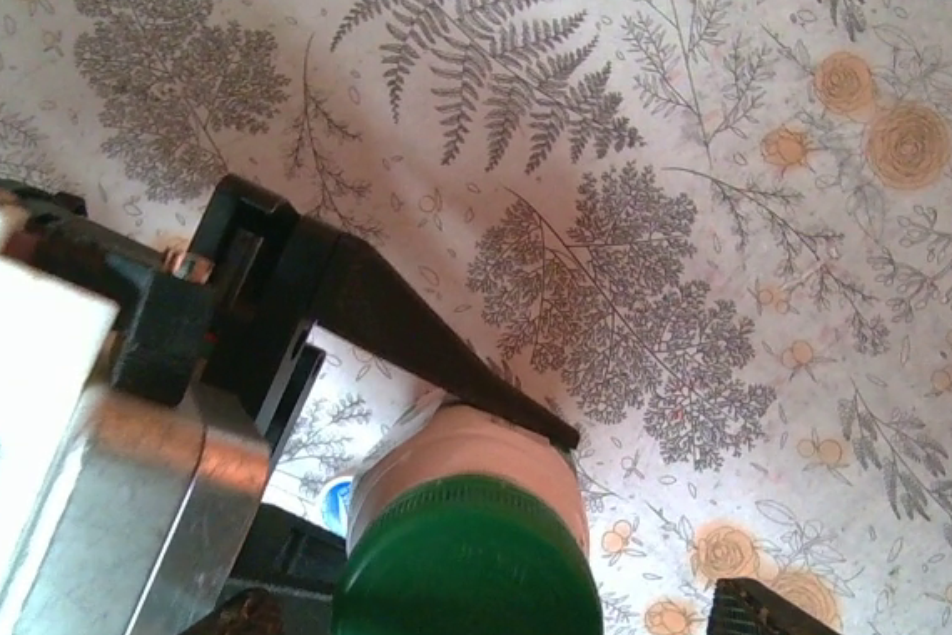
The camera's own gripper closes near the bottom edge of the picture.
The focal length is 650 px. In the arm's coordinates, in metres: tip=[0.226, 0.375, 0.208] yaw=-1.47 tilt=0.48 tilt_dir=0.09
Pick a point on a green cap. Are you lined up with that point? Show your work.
Green cap: at (466, 619)
Spot straight below the gripper: (498, 616)
Offset right in the image ≈ -0.005 m
Offset up in the image ≈ 0.000 m
Image right, in the arm's axes = (cos(yaw), sin(yaw)) = (cos(-1.47), sin(-1.47)) = (0.101, -0.995)
Image up, in the arm's axes = (-sin(yaw), cos(yaw)) = (0.995, 0.101)
Move = offset right × image right + offset up × image up = -0.005 × (0.101, -0.995) + 0.000 × (0.995, 0.101) = (-0.001, 0.005) m
Goal = tip + move = (0.226, 0.375) + (-0.001, 0.005) = (0.225, 0.380) m
Distance to move = √((-0.001)² + 0.005²) = 0.005 m
Lined up (within 0.02 m)? 0.005 < 0.02, so yes
